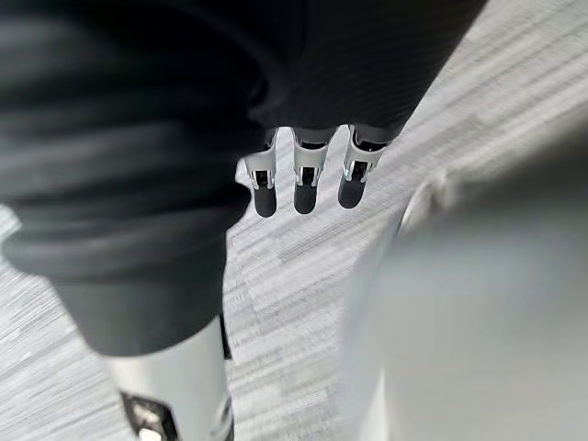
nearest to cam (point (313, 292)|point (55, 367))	point (313, 292)
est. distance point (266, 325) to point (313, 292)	14.0cm
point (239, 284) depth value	72.1cm
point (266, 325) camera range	66.2cm
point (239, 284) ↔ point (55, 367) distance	77.5cm
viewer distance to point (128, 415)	6.6cm
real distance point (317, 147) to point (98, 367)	103.6cm
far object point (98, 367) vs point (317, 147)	point (98, 367)
